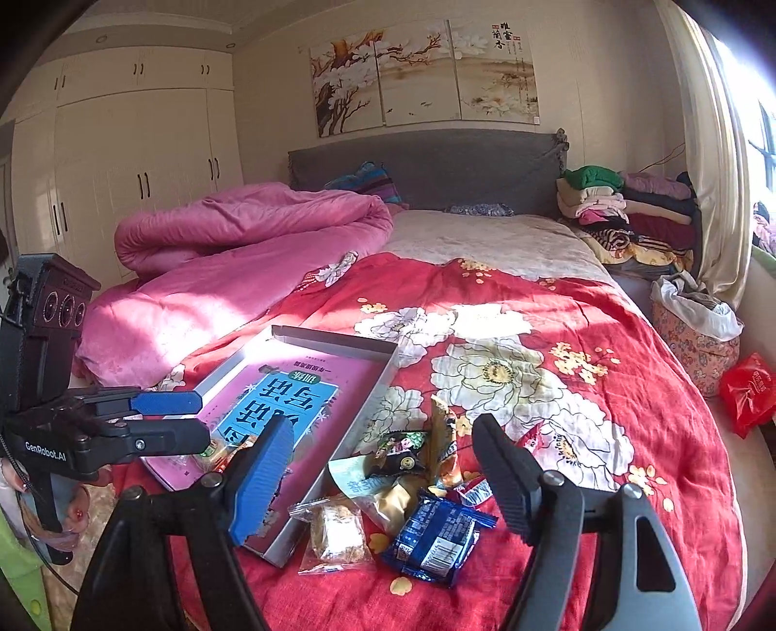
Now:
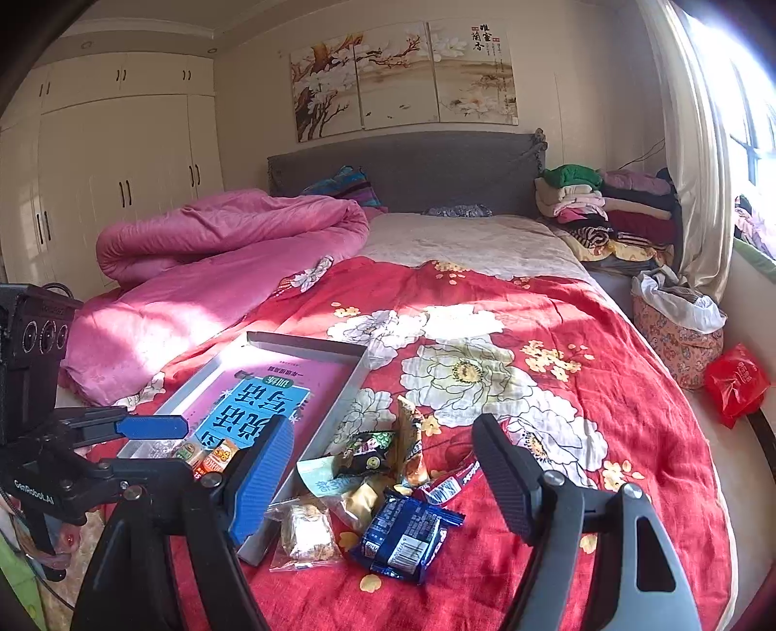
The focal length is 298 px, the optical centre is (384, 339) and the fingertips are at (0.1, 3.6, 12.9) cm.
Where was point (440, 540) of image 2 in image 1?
[473, 542]
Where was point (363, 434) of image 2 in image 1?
[394, 433]
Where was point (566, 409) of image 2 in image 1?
[595, 413]
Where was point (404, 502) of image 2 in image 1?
[439, 503]
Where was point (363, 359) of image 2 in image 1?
[394, 356]
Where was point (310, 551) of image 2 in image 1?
[341, 553]
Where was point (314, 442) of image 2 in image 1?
[345, 441]
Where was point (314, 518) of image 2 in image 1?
[346, 520]
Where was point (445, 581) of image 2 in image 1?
[477, 584]
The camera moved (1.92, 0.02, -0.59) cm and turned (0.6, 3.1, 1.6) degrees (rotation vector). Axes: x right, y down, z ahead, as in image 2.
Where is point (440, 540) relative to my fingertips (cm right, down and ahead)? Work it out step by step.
In image 1: (473, 542)
Lens distortion: too large to triangulate
Estimated depth ≈ 19.0 cm
Right of the camera ≈ 4.3 cm
Down from the camera ≈ 15.5 cm
Offset = (right, down, depth) − fingertips = (4.3, 15.5, 19.0) − (0.1, 3.6, 12.9) = (4.2, 11.9, 6.1) cm
Between the fingers? no
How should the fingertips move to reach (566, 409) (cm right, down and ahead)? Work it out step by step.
In image 1: (595, 413)
Lens distortion: too large to triangulate
Estimated depth ≈ 27.8 cm
Right of the camera ≈ 20.0 cm
Down from the camera ≈ 7.7 cm
Offset = (right, down, depth) − fingertips = (20.0, 7.7, 27.8) − (0.1, 3.6, 12.9) = (19.9, 4.1, 14.9) cm
Between the fingers? no
